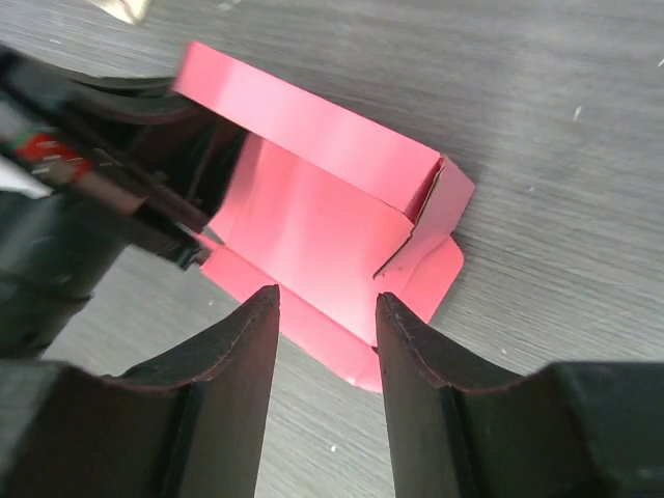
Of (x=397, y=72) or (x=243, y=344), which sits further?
(x=397, y=72)

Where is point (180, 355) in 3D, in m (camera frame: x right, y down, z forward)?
(-0.032, 0.022, 0.084)

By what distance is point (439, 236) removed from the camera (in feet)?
0.631

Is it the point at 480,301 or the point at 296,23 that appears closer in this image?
the point at 480,301

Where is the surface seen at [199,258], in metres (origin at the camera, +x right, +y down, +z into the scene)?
(-0.064, 0.005, 0.194)

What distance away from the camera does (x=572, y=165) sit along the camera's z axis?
0.613 ft

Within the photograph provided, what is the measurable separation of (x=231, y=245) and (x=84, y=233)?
116 millimetres

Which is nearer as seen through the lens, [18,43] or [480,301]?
[480,301]

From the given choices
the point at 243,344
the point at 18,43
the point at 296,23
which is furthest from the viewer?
the point at 18,43

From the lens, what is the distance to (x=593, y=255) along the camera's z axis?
18.6cm

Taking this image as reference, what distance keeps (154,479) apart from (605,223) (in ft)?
0.657

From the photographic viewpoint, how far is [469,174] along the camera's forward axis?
0.678 feet

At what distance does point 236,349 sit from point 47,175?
9.1cm

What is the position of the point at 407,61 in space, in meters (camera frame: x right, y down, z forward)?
(0.039, -0.100, 0.216)

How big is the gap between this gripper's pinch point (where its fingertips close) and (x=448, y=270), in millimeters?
87

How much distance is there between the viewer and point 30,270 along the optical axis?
0.148m

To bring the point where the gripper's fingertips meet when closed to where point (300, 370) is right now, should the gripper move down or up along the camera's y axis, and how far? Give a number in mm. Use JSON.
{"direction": "down", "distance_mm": 60}

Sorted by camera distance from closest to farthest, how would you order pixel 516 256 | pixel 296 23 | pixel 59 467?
pixel 59 467 → pixel 516 256 → pixel 296 23

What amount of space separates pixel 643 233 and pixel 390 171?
0.124m

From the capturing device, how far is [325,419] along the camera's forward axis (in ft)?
0.835

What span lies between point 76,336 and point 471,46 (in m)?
0.383

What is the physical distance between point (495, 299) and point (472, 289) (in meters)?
0.012

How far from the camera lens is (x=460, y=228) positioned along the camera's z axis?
0.692 ft

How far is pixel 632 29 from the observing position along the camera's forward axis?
17.4cm

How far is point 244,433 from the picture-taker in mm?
96

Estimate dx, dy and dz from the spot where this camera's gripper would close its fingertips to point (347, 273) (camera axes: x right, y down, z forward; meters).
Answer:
(0.010, -0.004, 0.084)

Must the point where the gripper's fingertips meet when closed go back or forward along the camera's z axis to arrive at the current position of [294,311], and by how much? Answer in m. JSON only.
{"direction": "forward", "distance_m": 0.092}
